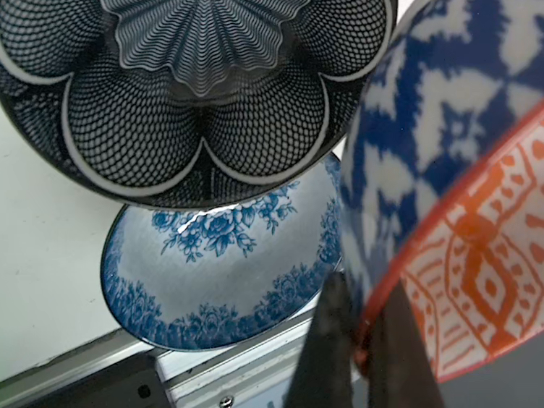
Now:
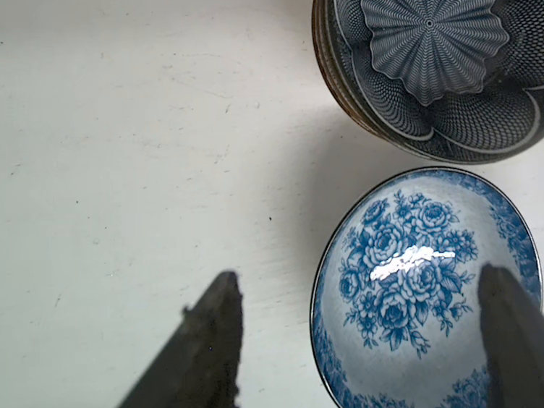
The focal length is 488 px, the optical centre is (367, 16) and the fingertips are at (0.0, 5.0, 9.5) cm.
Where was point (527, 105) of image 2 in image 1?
[318, 100]
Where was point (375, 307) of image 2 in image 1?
[199, 224]
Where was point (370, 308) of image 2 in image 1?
[193, 226]
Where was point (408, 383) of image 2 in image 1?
[231, 285]
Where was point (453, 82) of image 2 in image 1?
[242, 54]
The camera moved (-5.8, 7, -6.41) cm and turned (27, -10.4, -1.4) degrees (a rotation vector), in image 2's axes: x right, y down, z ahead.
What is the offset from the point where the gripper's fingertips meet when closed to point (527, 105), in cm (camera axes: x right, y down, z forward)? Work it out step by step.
Same point in image 1: (318, 100)
Lens distortion: small
With the camera's turn undone = (318, 100) rotated by (-27, 10.4, 1.4) degrees = (402, 380)
Parallax in y = 380 - 105 = 275 px
Pixels from centre = 380 - 16 = 364 px
Depth = (focal length · move down - pixels from centre · move ahead) / parallax = (488 · 7 - 364 · (-6.41)) / 275 = (3416 - (-2333.24)) / 275 = 5749.24 / 275 = 20.9 cm
Right of the camera ≈ 6.9 cm
Down from the camera ≈ 3.6 cm
Offset = (right, down, depth) - fingertips = (6.9, 3.6, 20.9) - (0.0, 5.0, 9.5) = (6.9, -1.4, 11.4) cm
Would closing now pinch that exact spot? no
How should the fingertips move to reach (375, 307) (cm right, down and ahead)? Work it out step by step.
Same point in image 1: (199, 224)
Lens distortion: small
With the camera's turn undone = (199, 224) rotated by (-27, 10.4, 1.4) degrees = (237, 566)
Parallax in y = 566 - 307 = 259 px
Pixels from centre = 566 - 16 = 550 px
Depth = (focal length · move down - pixels from centre · move ahead) / parallax = (488 · 7 - 550 · (-6.41)) / 259 = (3416 - (-3525.5)) / 259 = 6941.5 / 259 = 26.8 cm
Right of the camera ≈ 0.5 cm
Down from the camera ≈ 15.0 cm
Offset = (right, down, depth) - fingertips = (0.5, 15.0, 26.8) - (0.0, 5.0, 9.5) = (0.5, 10.0, 17.3) cm
Would closing now pinch that exact spot? no
